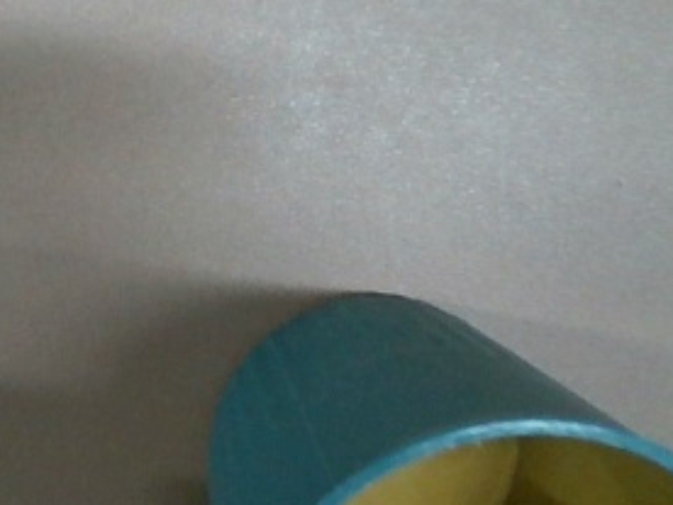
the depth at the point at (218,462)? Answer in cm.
approx. 18.8 centimeters
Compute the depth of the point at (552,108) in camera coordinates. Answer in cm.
approx. 21.7 centimeters
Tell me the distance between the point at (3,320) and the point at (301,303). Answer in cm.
approx. 6.7 centimeters
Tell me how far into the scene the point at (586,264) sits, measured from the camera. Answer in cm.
approx. 22.5 centimeters
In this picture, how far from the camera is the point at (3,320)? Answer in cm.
approx. 20.2 centimeters
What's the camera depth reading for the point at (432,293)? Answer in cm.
approx. 22.0 centimeters
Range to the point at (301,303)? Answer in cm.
approx. 21.4 centimeters
